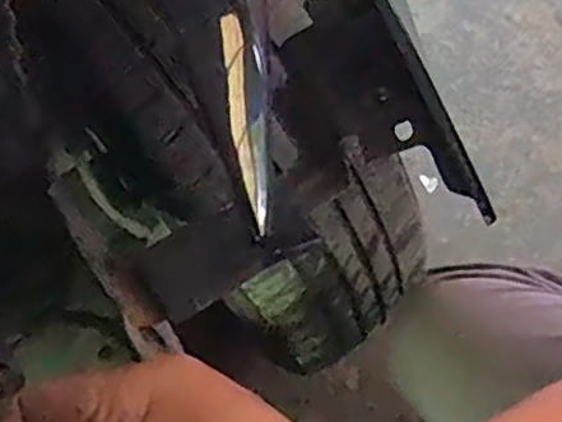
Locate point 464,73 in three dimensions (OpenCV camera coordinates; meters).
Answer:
(0.278, -0.209, 1.073)

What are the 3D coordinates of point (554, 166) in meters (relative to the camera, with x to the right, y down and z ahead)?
(0.380, -0.062, 0.970)

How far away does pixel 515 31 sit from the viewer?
3.573 feet

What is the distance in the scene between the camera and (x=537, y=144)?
989 mm

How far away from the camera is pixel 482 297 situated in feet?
1.84

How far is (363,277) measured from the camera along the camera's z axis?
61.3 cm

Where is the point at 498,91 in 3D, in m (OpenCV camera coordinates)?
(0.326, -0.180, 1.056)

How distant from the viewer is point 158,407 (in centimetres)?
21.1

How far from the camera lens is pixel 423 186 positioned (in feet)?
3.29

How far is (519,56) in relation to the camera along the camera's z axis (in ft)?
3.52

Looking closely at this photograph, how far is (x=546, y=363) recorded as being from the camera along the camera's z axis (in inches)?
19.86

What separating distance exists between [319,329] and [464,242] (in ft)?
1.25

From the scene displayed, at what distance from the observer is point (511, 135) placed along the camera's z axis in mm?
999

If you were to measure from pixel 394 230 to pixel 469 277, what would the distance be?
0.07m
